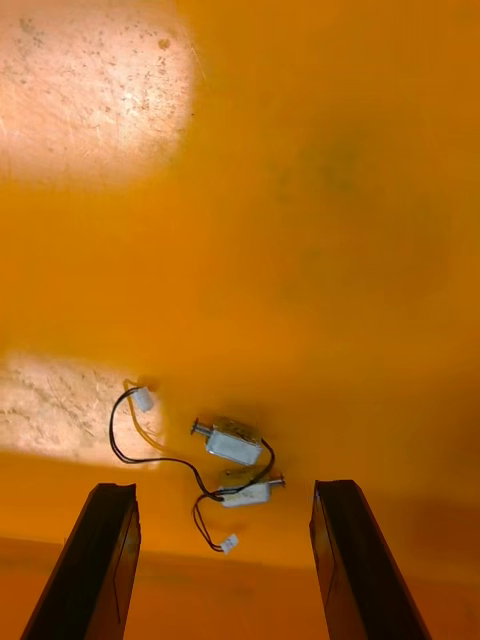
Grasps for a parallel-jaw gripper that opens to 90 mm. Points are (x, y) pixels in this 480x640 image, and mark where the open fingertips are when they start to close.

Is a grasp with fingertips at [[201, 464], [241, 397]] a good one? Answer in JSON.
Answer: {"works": true}

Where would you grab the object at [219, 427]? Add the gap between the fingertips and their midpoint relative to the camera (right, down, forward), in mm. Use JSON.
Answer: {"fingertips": [[212, 457], [241, 410]], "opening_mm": 26, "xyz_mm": [-2, 51, 162]}

